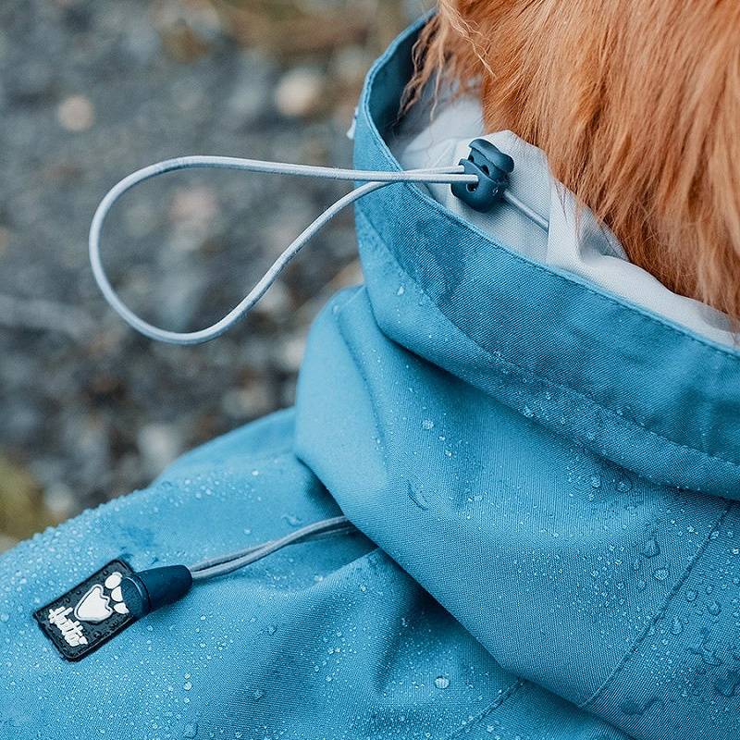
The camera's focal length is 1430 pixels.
Please estimate the real-world length of the cord toggle at 154,588, taking its longest visible dimension. (Unit: centimetres) No need to be exact.
The length of the cord toggle at 154,588 is about 2 centimetres.

Identify the larger of the black rubber logo tag at 87,612 and the grey drawstring loop at 459,176.
In actual size, the bigger of the grey drawstring loop at 459,176 and the black rubber logo tag at 87,612 is the grey drawstring loop.

What's the distance between the grey drawstring loop at 459,176 and the black rubber logo tag at 87,612 (centimetres)? No need to be exact.
Measured point to point, the grey drawstring loop at 459,176 and the black rubber logo tag at 87,612 are 17 centimetres apart.

